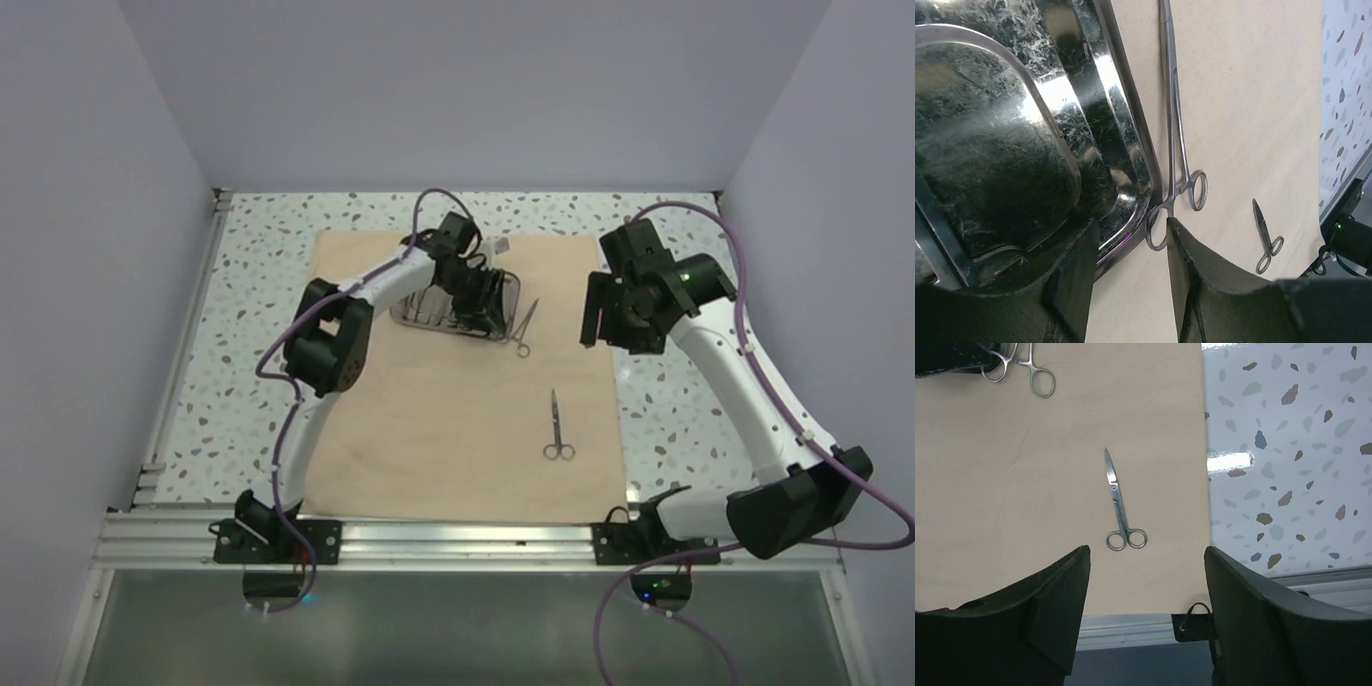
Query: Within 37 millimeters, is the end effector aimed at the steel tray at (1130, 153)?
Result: yes
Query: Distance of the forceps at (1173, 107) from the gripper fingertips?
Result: around 66 millimeters
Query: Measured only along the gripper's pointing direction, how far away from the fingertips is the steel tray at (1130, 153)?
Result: around 25 millimeters
